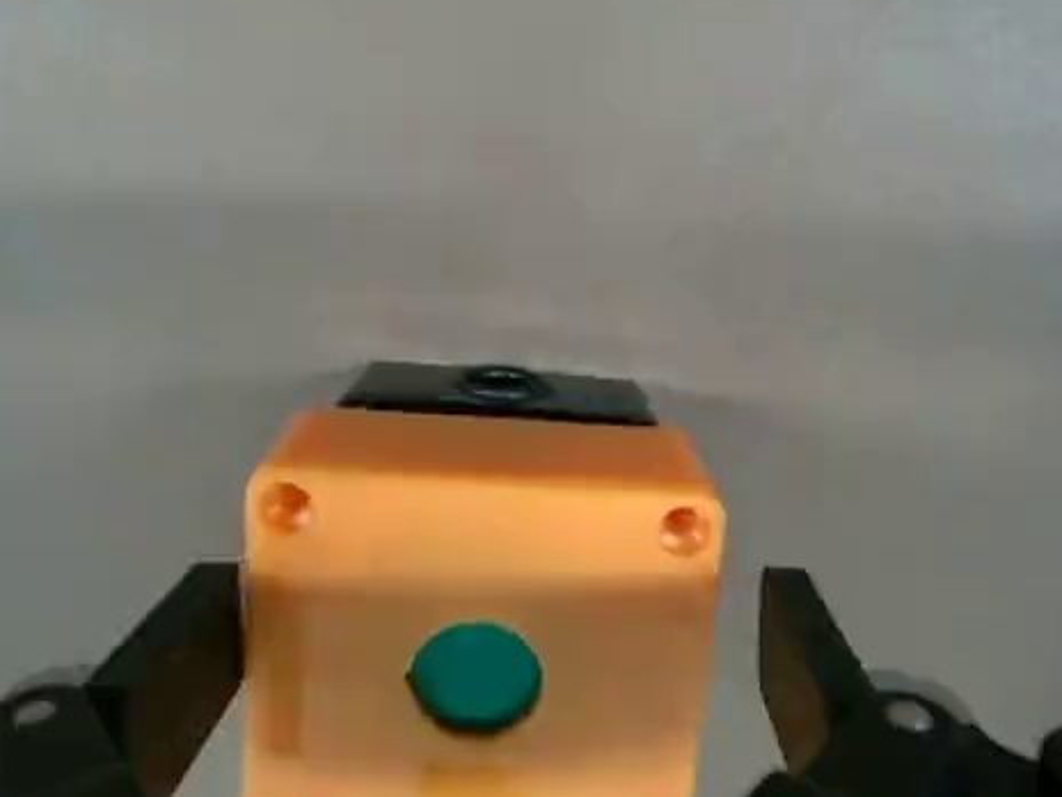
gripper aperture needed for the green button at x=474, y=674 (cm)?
2 cm

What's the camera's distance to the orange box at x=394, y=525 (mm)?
134 mm

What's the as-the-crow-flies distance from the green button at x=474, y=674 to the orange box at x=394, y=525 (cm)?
3 cm

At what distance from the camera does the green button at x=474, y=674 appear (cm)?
14 cm

